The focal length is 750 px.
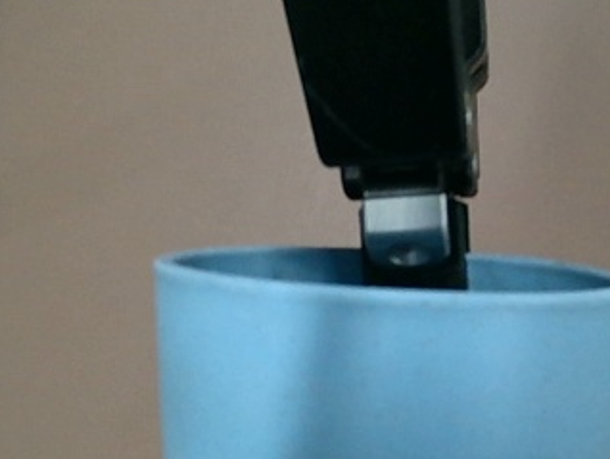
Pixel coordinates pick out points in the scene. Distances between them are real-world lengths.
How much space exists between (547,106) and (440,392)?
704 millimetres

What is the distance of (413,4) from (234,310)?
7.5cm

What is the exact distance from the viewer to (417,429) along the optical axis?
0.310 ft

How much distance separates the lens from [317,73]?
154 millimetres

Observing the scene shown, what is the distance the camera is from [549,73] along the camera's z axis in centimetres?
75.7

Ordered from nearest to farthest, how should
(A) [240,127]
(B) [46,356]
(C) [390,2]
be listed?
(C) [390,2] < (B) [46,356] < (A) [240,127]

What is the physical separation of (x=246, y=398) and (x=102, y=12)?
0.771 meters

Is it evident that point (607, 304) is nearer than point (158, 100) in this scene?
Yes

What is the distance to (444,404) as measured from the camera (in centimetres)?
9.4

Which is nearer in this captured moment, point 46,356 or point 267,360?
point 267,360

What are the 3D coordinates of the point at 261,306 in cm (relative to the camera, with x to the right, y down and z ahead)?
(-0.5, 1.0, 9.7)

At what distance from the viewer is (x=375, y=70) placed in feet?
0.496

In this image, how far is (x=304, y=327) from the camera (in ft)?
0.313

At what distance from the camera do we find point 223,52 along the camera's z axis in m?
0.782

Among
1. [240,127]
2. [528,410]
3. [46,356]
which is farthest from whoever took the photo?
[240,127]

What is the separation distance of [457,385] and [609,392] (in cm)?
2.9

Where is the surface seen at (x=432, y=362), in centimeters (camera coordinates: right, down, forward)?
(1.6, 1.7, 9.3)

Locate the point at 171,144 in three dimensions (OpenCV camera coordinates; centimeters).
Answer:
(-12.6, -8.0, 74.7)

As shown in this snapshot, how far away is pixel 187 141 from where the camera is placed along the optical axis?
74.8 centimetres

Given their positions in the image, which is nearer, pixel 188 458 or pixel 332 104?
pixel 188 458

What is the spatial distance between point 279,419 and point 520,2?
777mm

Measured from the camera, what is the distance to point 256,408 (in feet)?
0.326

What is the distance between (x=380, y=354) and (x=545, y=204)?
2.141ft
